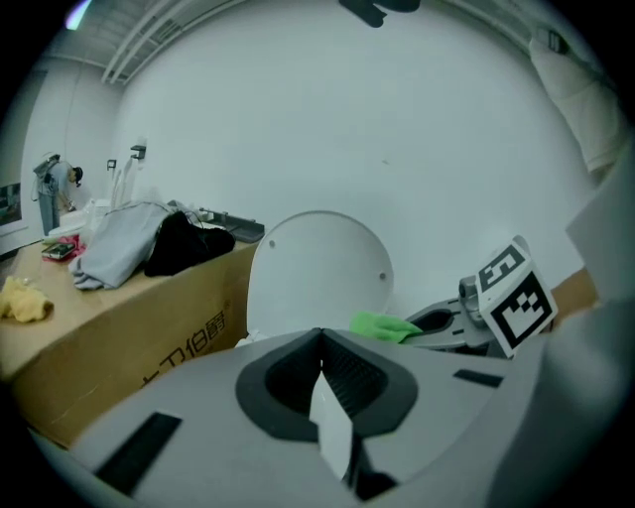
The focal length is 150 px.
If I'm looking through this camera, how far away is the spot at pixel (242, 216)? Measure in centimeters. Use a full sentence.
The camera is separated from the spot at pixel (242, 216) by 60.5 cm.

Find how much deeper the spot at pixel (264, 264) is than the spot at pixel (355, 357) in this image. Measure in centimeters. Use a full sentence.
The difference in camera distance, the spot at pixel (264, 264) minus the spot at pixel (355, 357), is 29.8 cm.

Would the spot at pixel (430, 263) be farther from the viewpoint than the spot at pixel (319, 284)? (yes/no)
yes

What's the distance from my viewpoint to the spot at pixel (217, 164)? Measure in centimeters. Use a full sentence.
Relative to the camera, the spot at pixel (217, 164) sits at a depth of 56.6 cm.

